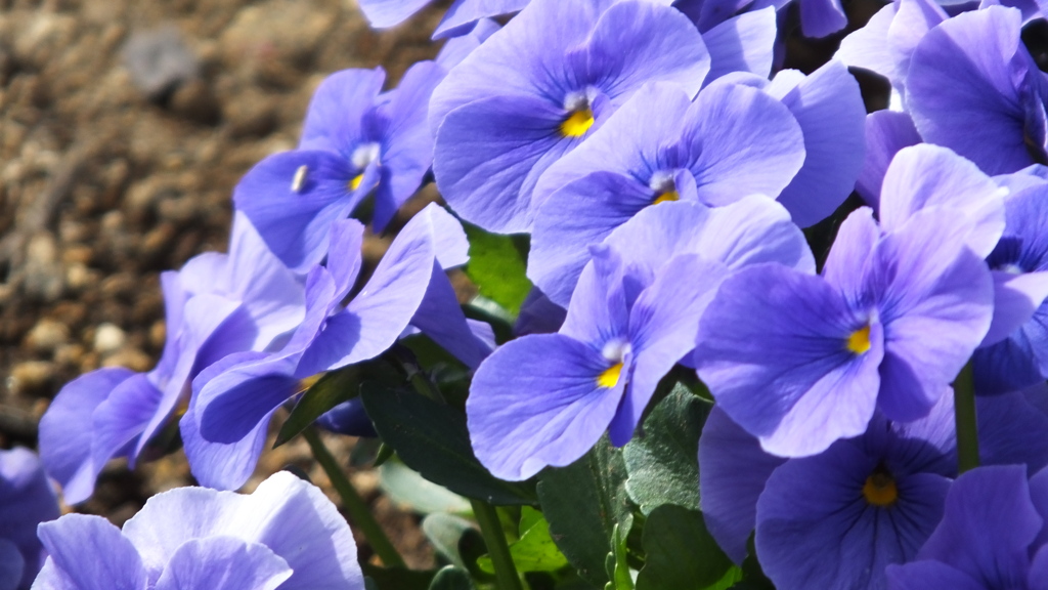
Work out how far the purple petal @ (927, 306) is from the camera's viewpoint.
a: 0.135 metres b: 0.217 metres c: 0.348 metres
b

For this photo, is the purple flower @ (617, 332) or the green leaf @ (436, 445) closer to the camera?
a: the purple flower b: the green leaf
a

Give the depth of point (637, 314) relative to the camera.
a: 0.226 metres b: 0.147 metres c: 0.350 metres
a

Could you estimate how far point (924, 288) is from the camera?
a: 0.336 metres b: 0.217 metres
b

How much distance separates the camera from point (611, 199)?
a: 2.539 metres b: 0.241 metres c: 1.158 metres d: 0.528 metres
b

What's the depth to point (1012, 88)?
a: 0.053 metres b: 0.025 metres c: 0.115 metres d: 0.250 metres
d

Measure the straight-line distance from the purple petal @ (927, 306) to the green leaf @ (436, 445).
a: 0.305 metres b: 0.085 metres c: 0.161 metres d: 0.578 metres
b

